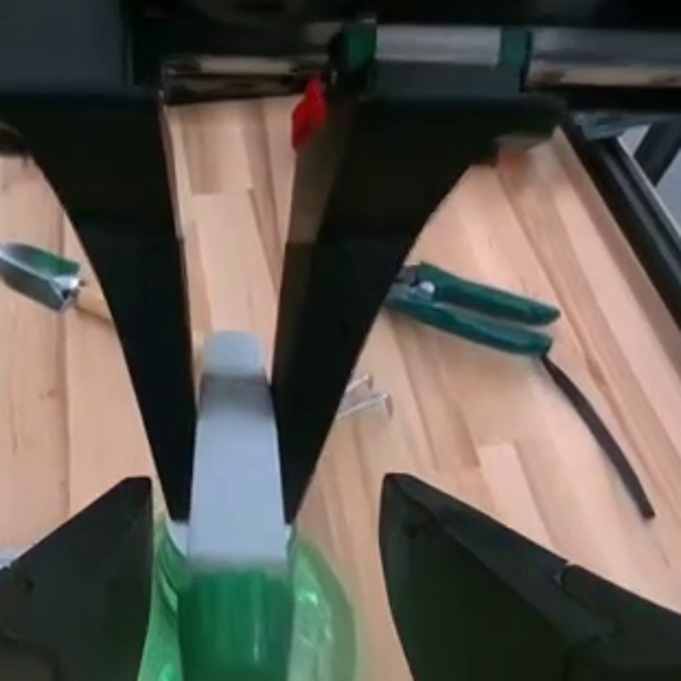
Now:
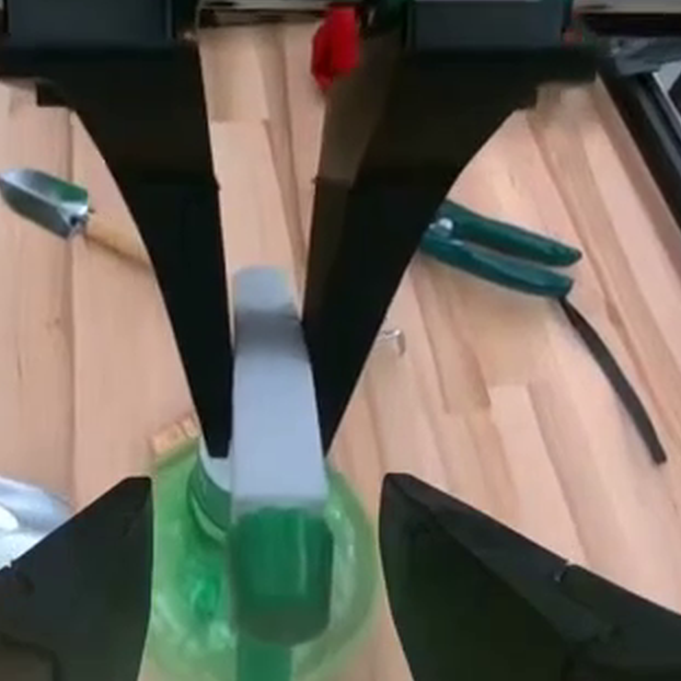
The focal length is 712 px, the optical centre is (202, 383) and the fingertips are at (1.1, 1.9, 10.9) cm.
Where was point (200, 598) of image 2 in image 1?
out of view
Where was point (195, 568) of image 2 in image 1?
[162, 647]
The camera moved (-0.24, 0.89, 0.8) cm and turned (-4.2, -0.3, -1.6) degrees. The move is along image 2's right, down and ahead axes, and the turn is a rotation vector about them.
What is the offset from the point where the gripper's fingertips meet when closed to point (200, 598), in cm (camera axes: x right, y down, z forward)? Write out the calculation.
Match in image 1: out of view, so can't triangulate
Depth ~ 18.5 cm
Right of the camera = (x - centre x) * depth / focal length = (200 - 202) * 18.5 / 712 = -0.1 cm
Down from the camera = (y - centre y) * depth / focal length = (598 - 383) * 18.5 / 712 = 5.6 cm
Offset = (right, down, depth) - fingertips = (-0.1, 5.6, 18.5) - (1.1, 1.9, 10.9) = (-1.2, 3.7, 7.6) cm
Between the fingers? no
